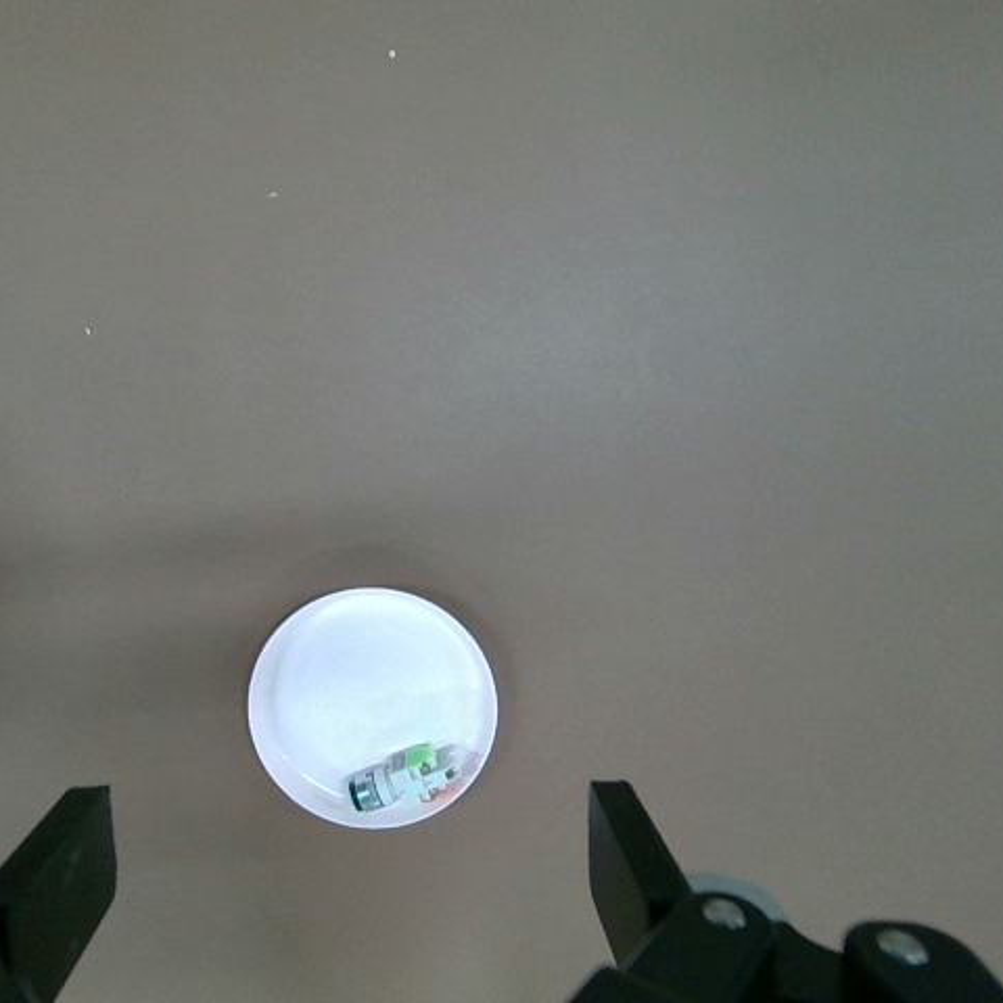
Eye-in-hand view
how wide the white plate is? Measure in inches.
around 7.1 inches

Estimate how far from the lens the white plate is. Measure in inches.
around 23.7 inches

